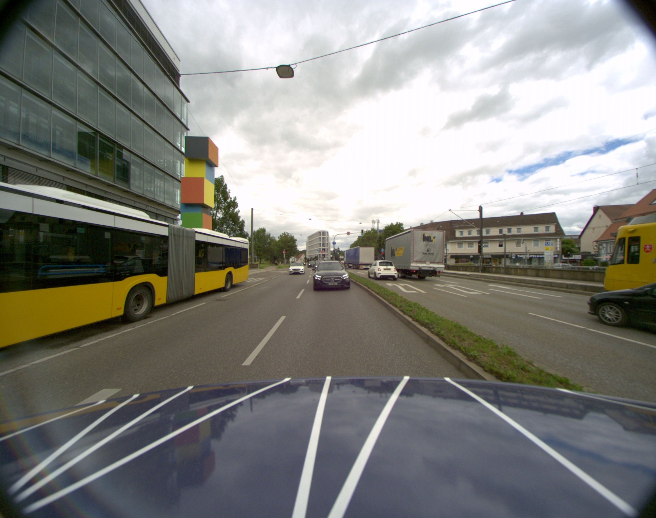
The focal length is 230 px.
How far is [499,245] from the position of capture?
169 ft

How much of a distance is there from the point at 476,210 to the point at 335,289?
22.7 m

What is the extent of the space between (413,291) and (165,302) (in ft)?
34.9

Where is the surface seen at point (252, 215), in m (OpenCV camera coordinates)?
(-13.70, -8.13, 41.09)

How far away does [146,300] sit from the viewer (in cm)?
652

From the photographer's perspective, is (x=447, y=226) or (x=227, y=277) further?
(x=447, y=226)

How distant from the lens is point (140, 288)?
20.4ft

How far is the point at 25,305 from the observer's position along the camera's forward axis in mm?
3792

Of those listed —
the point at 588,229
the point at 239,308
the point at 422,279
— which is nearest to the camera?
the point at 239,308

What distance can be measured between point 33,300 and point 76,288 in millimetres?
747

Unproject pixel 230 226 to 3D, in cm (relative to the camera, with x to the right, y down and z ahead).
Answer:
(-1525, -545, 3562)

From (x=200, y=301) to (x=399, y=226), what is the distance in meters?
56.1

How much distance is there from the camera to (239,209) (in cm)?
3922

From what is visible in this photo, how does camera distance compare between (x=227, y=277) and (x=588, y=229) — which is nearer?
(x=227, y=277)

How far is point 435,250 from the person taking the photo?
52.1 feet

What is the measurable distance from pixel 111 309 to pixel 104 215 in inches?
85.0

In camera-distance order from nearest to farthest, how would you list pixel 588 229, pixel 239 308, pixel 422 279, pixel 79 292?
1. pixel 79 292
2. pixel 239 308
3. pixel 422 279
4. pixel 588 229

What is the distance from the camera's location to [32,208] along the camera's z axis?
12.6 feet

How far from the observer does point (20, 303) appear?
3.74 m

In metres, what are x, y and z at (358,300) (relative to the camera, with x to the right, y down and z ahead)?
(1.16, 1.55, 9.22)

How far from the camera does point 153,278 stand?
6642mm

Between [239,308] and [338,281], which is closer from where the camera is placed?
[239,308]

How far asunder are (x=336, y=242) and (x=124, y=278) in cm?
3278
